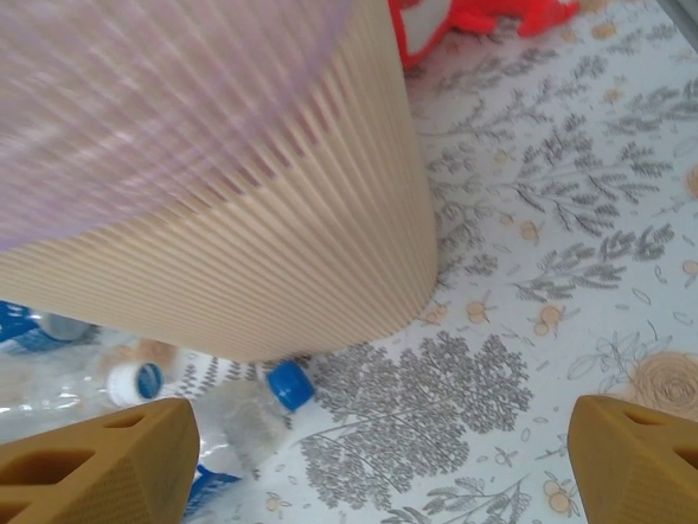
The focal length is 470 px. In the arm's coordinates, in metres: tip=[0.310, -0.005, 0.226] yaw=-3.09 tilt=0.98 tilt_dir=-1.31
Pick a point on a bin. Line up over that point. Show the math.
Bin: at (237, 204)
Spot straight below the gripper: (491, 471)
Gap right in the picture ≈ -0.057 m
Gap up in the picture ≈ 0.074 m
Picture right, in the arm's axes = (cos(yaw), sin(yaw)) = (cos(-3.09), sin(-3.09)) = (-0.999, -0.052)
Picture up, in the arm's axes = (-sin(yaw), cos(yaw)) = (0.052, -0.999)
Move = gap right × picture right + gap up × picture up = -0.057 × (-0.999, -0.052) + 0.074 × (0.052, -0.999) = (0.061, -0.071) m
Target = tip + move = (0.310, -0.005) + (0.061, -0.071) = (0.371, -0.076) m
Length of the move = √(0.061² + (-0.071)²) = 0.094 m
Lined up already (within 0.02 m)? 0.094 ≥ 0.02, so no
